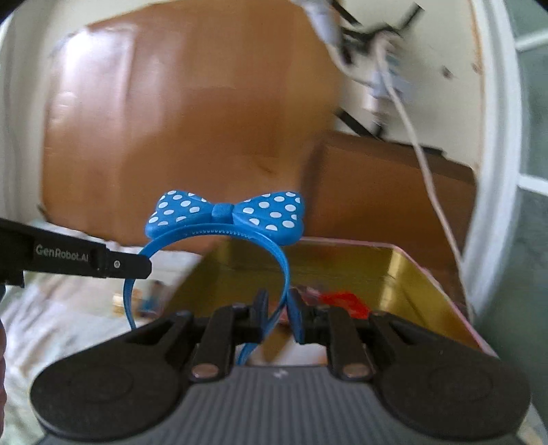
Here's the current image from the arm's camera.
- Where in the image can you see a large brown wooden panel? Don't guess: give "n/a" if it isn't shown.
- (188,120)
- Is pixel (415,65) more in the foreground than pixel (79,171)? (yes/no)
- Yes.
